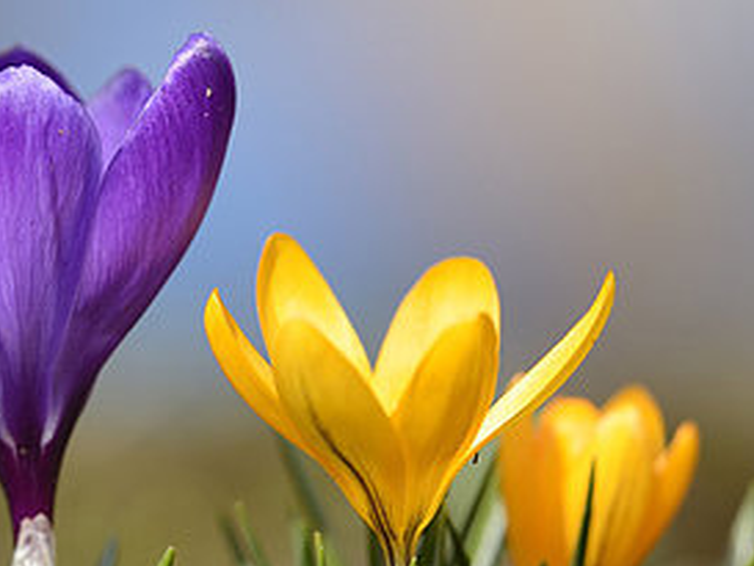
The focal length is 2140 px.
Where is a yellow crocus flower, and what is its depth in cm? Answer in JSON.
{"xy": [393, 396], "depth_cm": 23.9}
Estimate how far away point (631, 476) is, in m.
0.271
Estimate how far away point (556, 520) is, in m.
0.272
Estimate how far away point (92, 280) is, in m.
0.241
